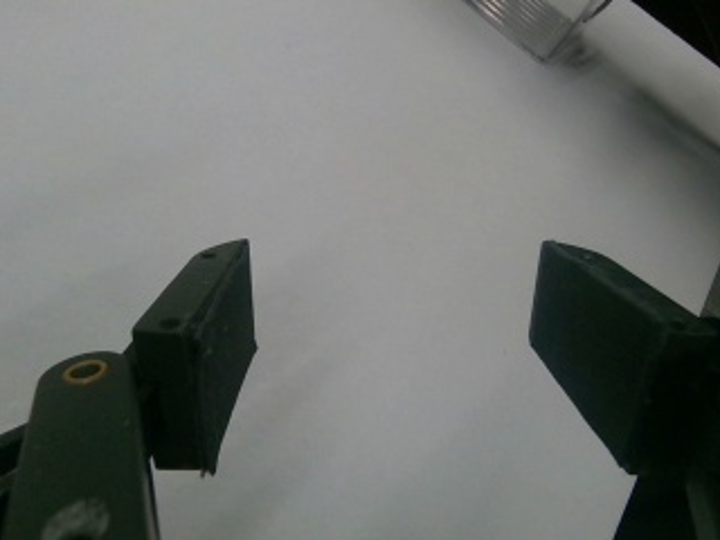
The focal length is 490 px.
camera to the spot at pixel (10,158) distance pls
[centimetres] 16.5 centimetres
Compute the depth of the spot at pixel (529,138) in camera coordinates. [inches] 11.5 inches
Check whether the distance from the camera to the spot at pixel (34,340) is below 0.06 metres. No
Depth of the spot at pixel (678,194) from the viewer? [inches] 12.7 inches
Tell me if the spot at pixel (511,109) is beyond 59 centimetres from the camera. No
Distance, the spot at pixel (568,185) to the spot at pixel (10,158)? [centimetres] 26.8 centimetres
